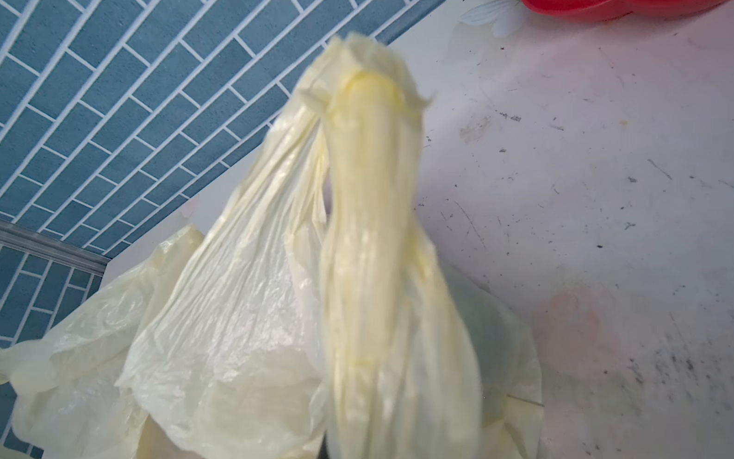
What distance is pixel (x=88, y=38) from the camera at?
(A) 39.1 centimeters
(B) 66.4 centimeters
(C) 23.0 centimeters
(A) 39.1 centimeters
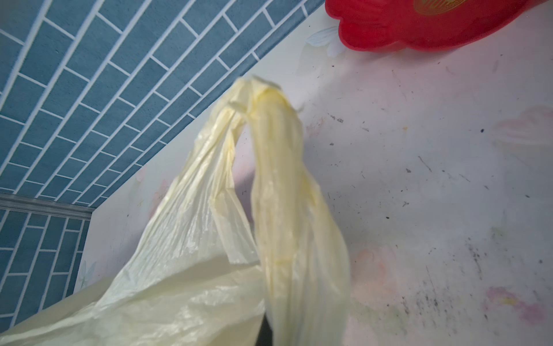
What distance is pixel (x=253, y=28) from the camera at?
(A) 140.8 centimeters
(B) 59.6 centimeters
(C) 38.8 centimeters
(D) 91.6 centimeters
(C) 38.8 centimeters
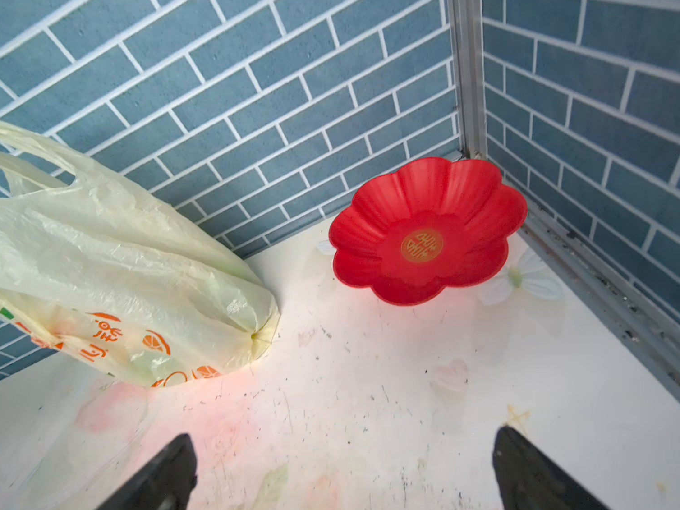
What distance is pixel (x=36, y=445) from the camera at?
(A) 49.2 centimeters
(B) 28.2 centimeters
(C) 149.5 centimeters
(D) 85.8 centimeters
(A) 49.2 centimeters
